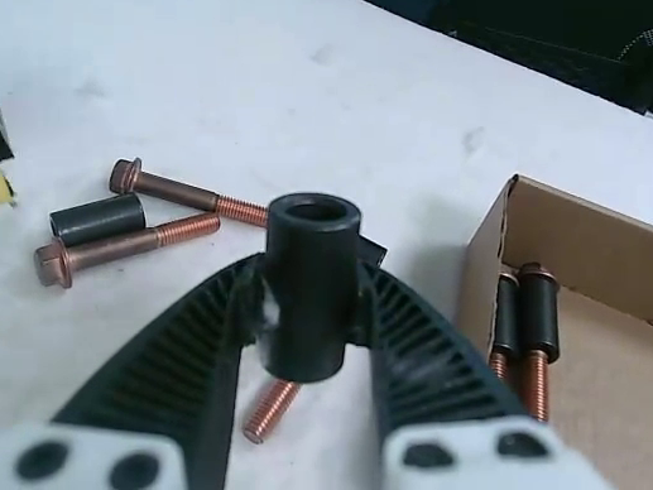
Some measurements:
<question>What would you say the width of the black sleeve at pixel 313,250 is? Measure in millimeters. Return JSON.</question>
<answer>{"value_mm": 20}</answer>
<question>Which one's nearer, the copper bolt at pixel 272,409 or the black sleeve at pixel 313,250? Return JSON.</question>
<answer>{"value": "black sleeve"}</answer>
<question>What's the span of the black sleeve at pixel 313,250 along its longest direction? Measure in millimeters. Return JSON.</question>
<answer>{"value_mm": 43}</answer>
